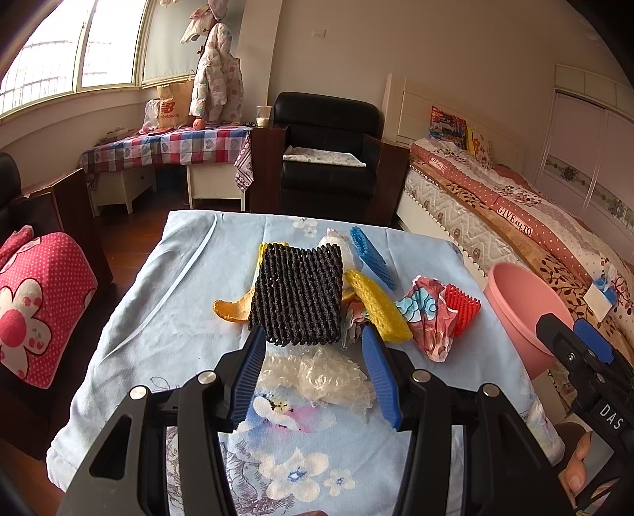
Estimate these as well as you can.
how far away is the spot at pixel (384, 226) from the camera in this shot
Close to 1.566 m.
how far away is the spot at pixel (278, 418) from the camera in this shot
Close to 0.175 m.
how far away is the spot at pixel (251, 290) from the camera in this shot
Close to 0.268 m.
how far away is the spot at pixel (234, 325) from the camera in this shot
Close to 0.247 m.
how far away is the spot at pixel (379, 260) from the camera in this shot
Close to 0.313 m.
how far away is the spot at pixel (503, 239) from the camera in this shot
Close to 0.672 m.
